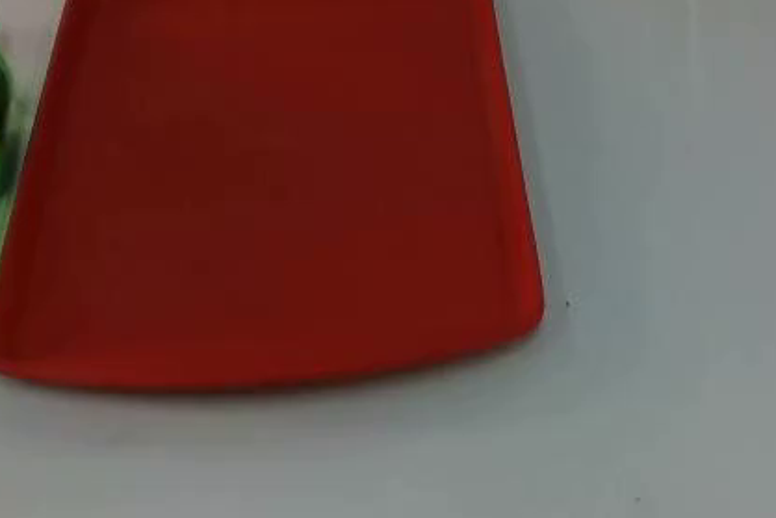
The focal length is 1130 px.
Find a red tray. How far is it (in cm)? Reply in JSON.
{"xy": [268, 147], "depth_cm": 60.7}
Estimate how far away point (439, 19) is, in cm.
67.8
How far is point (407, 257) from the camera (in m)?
0.549
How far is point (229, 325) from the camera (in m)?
0.523
